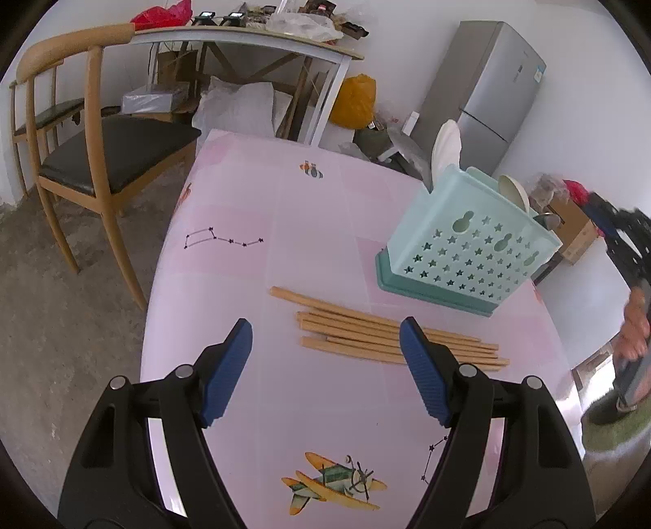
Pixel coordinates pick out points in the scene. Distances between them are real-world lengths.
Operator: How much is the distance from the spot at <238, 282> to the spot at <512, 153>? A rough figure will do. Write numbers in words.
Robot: Two thousand three hundred twelve millimetres.
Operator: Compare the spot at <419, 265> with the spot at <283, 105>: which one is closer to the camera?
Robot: The spot at <419, 265>.
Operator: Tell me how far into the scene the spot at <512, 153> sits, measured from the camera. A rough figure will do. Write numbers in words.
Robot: One thousand five hundred forty-four millimetres.
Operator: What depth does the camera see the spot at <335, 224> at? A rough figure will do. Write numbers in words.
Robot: Three hundred nine millimetres.
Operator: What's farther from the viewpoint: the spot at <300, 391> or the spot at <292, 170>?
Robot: The spot at <292, 170>.
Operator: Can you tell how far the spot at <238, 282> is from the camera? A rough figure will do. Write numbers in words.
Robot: Two hundred five millimetres.
